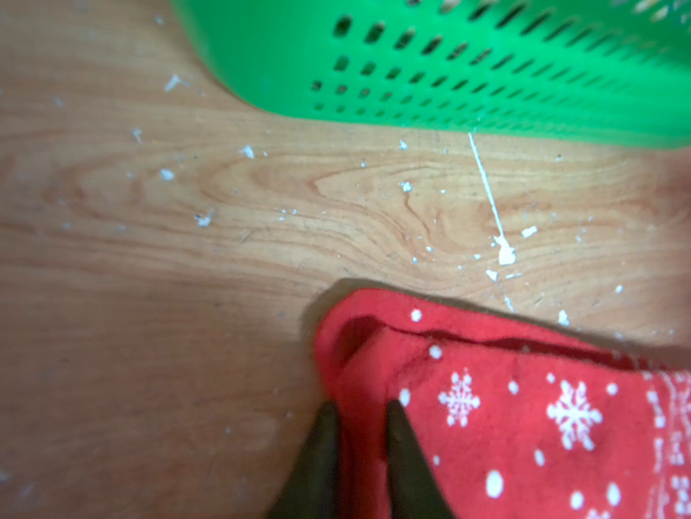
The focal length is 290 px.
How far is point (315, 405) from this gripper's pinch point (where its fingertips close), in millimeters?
14

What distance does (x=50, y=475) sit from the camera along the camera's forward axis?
7.5 centimetres

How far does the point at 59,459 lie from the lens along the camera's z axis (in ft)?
0.250

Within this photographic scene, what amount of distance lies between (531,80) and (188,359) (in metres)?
0.138

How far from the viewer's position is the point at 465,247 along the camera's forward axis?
129 mm

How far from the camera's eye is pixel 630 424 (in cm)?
13.4

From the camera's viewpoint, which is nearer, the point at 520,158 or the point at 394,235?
the point at 394,235

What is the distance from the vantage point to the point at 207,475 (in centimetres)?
8.5

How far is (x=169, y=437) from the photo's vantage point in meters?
0.084

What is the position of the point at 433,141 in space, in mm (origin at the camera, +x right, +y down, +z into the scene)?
(41, -51, 132)

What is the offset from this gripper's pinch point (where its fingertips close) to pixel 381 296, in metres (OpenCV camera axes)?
(0.010, -0.035, 0.011)

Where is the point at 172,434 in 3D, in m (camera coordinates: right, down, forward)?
(-0.048, 0.046, 0.084)

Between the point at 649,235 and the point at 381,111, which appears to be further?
the point at 649,235

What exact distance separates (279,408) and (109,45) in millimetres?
122

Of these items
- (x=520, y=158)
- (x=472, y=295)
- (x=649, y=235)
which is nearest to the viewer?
(x=472, y=295)

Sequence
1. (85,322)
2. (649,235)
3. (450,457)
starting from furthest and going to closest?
1. (649,235)
2. (450,457)
3. (85,322)

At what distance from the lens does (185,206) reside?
94 mm

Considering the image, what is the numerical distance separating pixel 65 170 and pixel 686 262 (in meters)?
0.329

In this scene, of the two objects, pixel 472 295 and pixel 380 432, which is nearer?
pixel 380 432

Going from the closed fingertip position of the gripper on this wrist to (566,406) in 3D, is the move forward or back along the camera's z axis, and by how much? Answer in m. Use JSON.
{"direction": "forward", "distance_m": 0.027}

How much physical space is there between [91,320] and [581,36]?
15.4 cm

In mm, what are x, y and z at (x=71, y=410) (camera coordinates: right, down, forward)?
(-71, 36, 78)

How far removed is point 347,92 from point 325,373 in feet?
0.284

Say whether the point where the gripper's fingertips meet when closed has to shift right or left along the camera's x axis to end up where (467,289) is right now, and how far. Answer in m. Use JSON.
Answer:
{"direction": "right", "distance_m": 0.050}

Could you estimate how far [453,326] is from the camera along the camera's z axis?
0.383 ft

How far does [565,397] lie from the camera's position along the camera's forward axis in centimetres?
12.4
